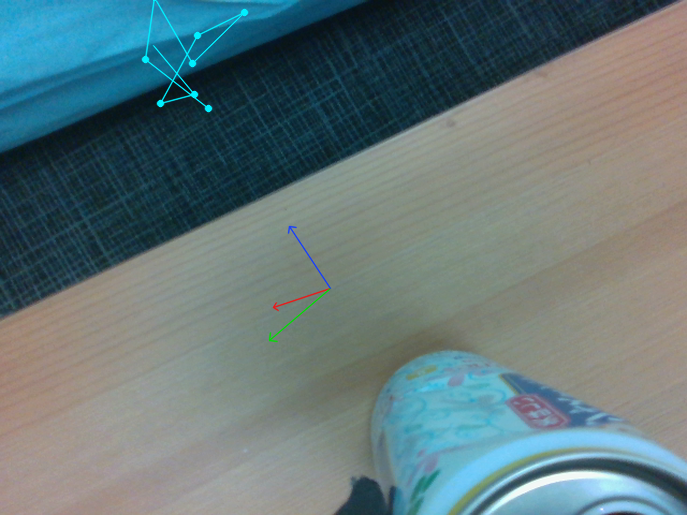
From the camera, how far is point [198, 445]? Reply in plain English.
About 20.9 centimeters.

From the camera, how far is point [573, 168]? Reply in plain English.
Maybe 21.2 centimeters.

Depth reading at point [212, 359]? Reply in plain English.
Around 20.6 centimeters.

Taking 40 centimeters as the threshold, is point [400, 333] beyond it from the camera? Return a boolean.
false

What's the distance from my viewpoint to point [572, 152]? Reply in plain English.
The camera is 21.1 centimeters from point [572, 152].

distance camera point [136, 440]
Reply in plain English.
Roughly 20.6 centimeters from the viewpoint.

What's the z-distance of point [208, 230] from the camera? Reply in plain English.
Around 19.8 centimeters.

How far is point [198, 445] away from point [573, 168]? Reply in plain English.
About 15.0 centimeters apart.

